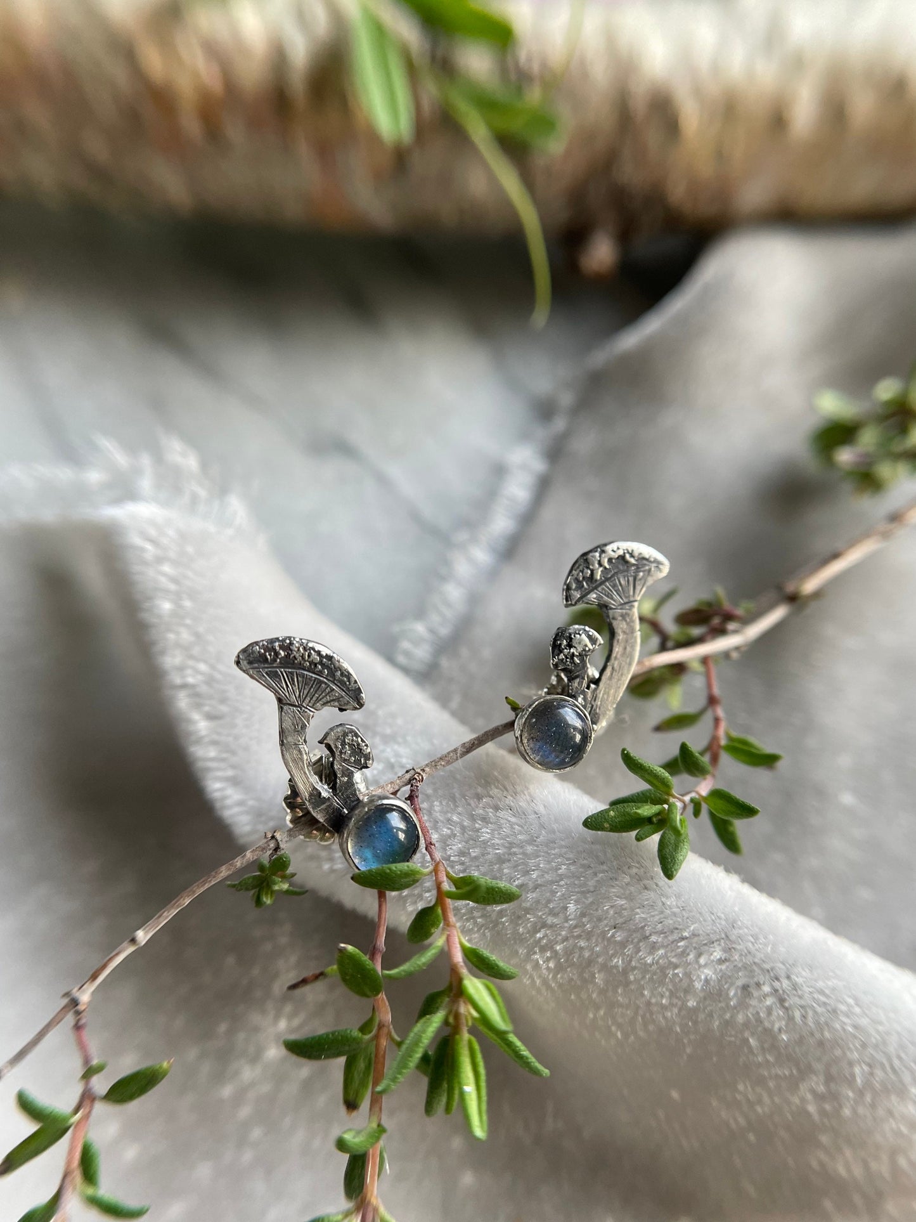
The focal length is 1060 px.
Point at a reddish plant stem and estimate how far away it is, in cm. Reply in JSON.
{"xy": [440, 891], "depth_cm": 6.1}
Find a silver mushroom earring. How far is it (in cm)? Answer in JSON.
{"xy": [338, 759], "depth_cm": 6.9}
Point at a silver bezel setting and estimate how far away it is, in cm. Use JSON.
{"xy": [369, 806], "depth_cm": 6.7}
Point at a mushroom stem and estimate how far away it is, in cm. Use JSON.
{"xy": [616, 663], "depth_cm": 7.3}
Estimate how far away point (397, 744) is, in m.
0.081
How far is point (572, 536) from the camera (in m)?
0.104
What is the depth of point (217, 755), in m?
0.081
